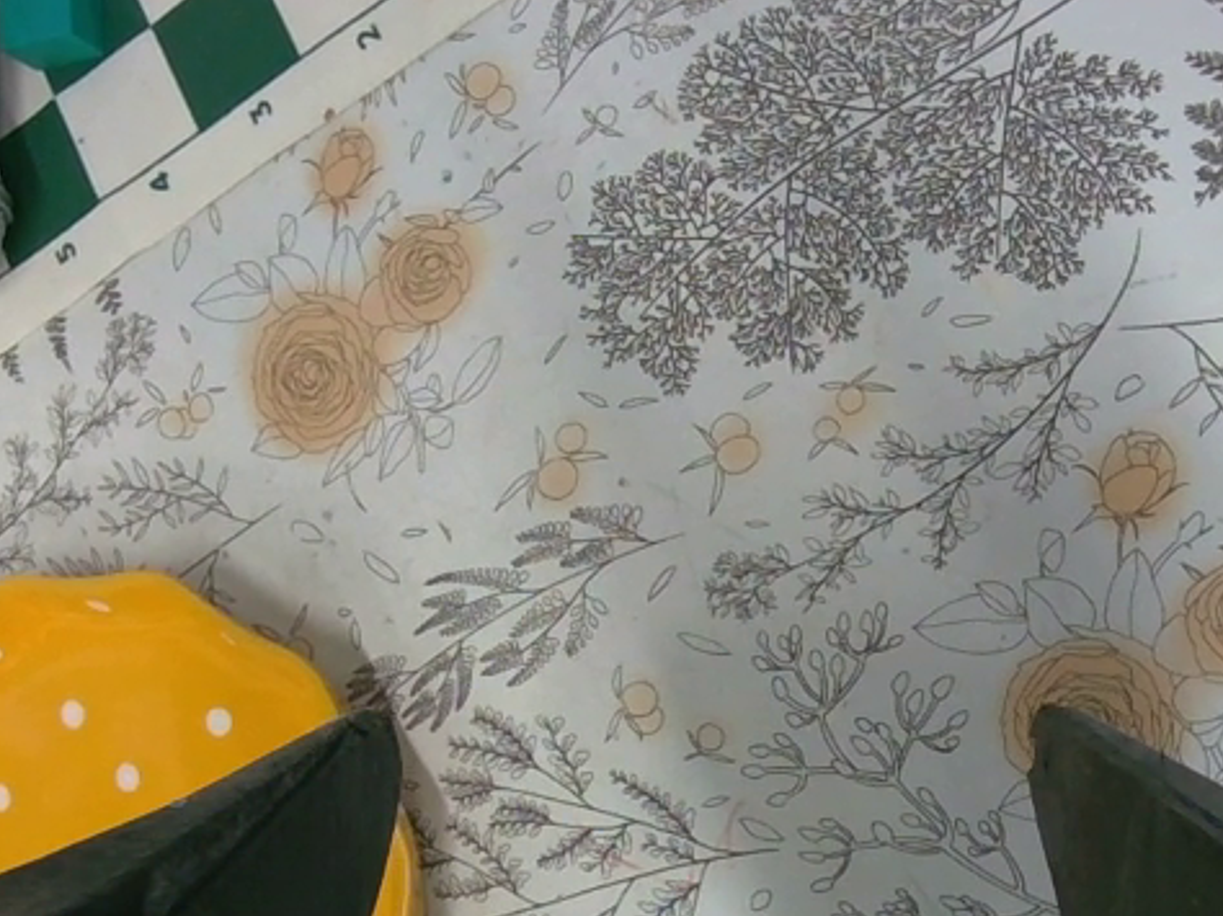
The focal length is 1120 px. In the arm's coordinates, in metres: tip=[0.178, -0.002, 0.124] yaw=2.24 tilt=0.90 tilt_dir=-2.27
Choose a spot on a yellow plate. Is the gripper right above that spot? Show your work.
Yellow plate: pixel (89, 695)
Going straight down, the gripper lands at: (845, 674)
Offset right in the image ≈ -0.211 m
Offset up in the image ≈ -0.007 m
Image right, in the arm's axes = (cos(yaw), sin(yaw)) = (cos(2.24), sin(2.24)) = (-0.620, 0.784)
Image up, in the arm's axes = (-sin(yaw), cos(yaw)) = (-0.784, -0.620)
Move = offset right × image right + offset up × image up = -0.211 × (-0.620, 0.784) + (-0.007) × (-0.784, -0.620) = (0.136, -0.161) m
Goal = tip + move = (0.178, -0.002) + (0.136, -0.161) = (0.314, -0.163) m
Distance to move = √(0.136² + (-0.161)²) = 0.211 m
Lined up (within 0.02 m)? 0.211 ≥ 0.02, so no
